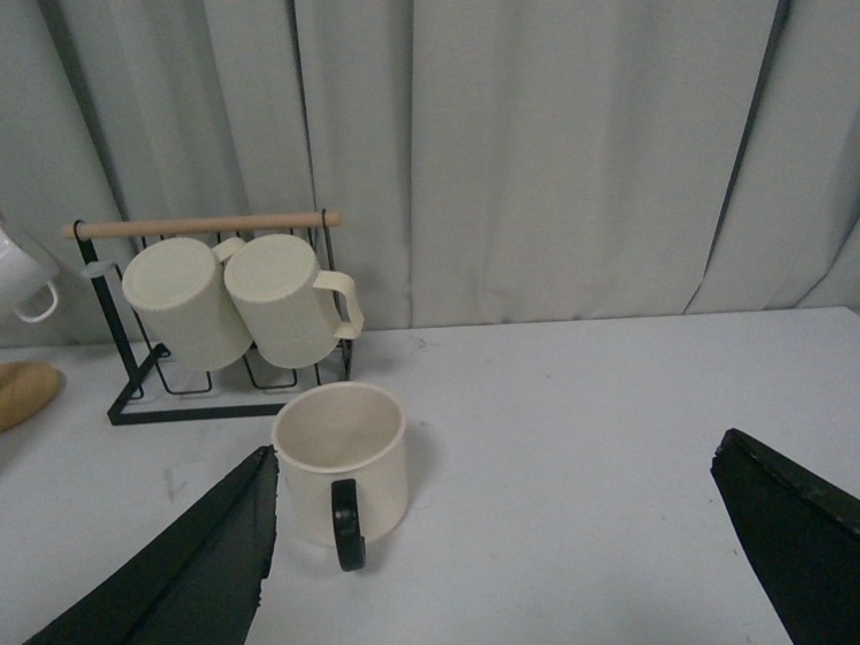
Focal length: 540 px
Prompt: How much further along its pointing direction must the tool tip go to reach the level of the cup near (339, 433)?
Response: It's 26.3 centimetres.

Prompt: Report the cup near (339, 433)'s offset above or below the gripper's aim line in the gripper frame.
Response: It's 22.6 centimetres down.

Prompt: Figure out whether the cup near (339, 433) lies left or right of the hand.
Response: Left, no doubt.

